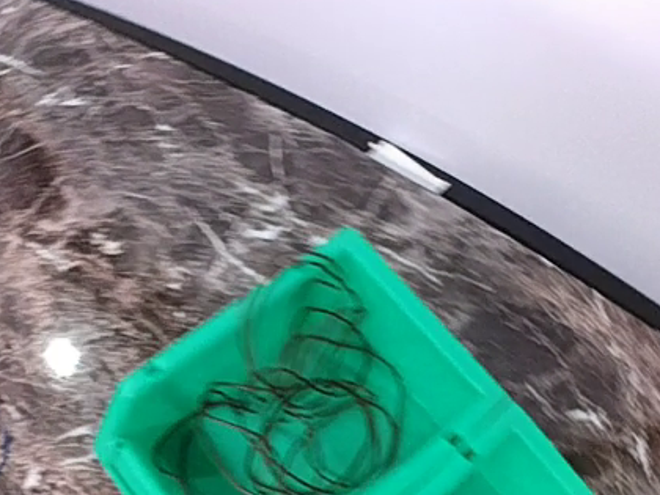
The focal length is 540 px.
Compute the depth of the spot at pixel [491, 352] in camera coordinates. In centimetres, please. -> 33
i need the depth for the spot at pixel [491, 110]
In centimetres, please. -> 35
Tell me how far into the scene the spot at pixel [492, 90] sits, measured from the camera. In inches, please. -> 13
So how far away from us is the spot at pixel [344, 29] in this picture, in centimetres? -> 37
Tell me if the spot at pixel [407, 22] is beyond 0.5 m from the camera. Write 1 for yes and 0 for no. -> 0
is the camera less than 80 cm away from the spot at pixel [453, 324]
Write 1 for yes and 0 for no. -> 1
